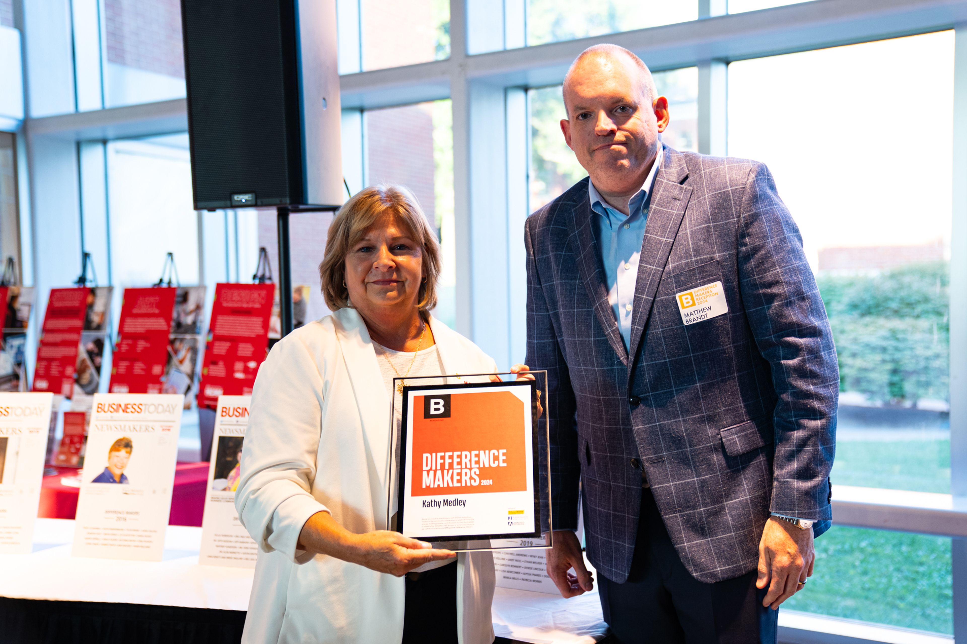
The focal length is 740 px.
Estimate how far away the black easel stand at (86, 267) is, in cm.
422.7
